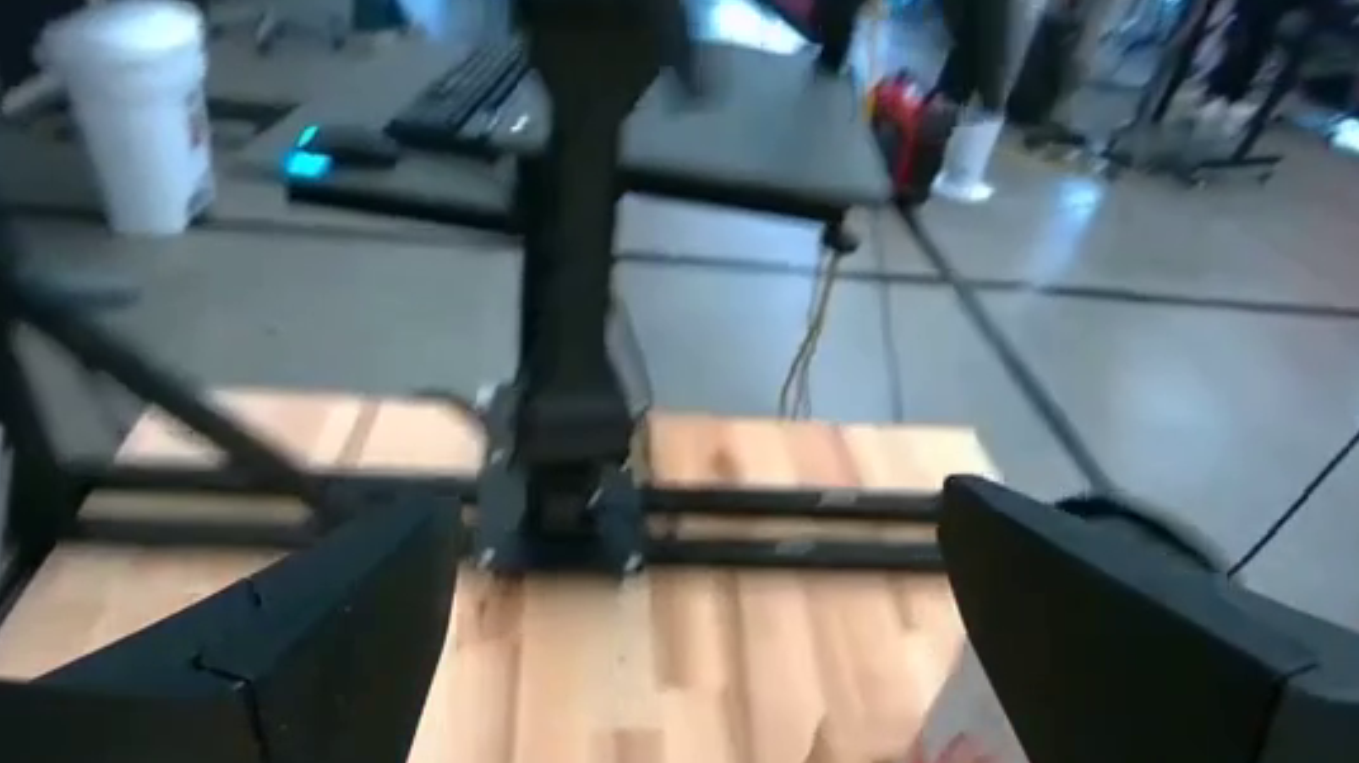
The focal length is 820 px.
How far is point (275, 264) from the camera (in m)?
2.506
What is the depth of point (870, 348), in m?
2.483
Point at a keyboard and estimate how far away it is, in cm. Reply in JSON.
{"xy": [467, 95], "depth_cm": 115.6}
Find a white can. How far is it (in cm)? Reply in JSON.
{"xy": [122, 51], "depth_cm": 222.9}
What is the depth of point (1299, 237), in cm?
358.4
